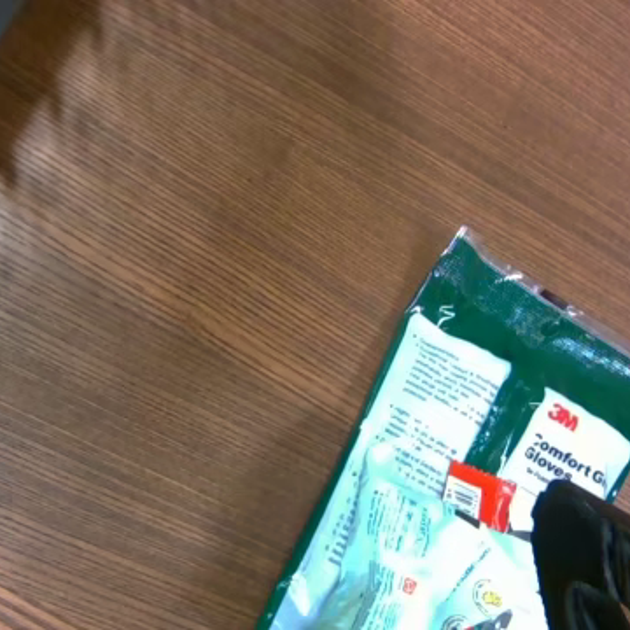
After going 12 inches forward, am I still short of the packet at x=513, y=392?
no
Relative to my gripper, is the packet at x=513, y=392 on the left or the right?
right
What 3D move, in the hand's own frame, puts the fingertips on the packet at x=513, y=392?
right 5.0 inches, then down 2.9 inches, then forward 5.8 inches
